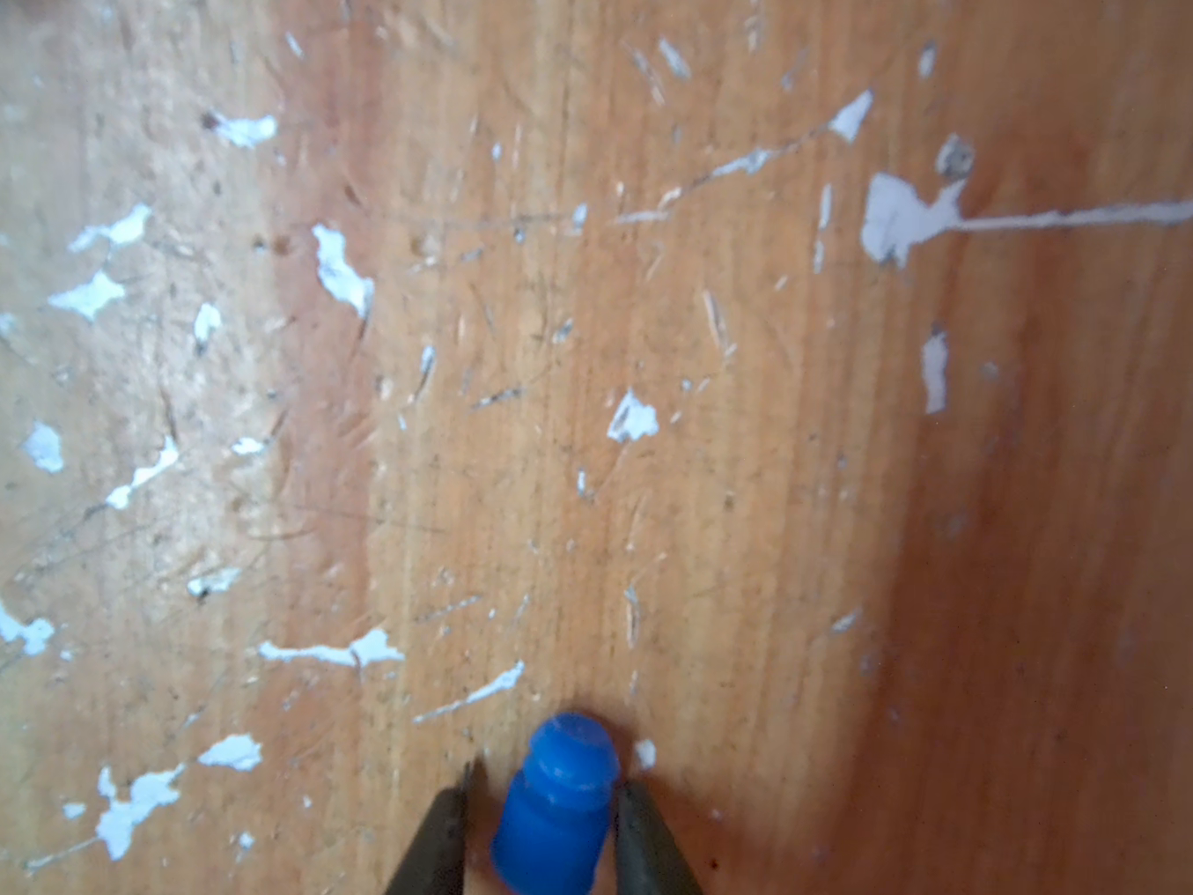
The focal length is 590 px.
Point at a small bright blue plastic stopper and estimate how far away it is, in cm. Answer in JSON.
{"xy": [553, 829], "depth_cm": 8.7}
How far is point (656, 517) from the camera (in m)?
0.090
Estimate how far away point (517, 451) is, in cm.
8.8
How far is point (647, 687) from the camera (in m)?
0.095
